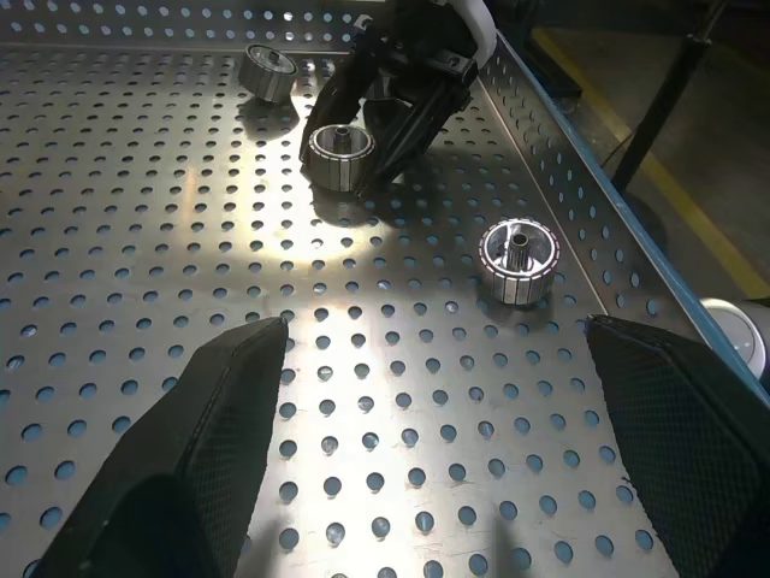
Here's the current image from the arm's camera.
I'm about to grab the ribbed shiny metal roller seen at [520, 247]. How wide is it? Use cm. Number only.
3.4
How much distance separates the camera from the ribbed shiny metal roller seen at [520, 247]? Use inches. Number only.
8.2
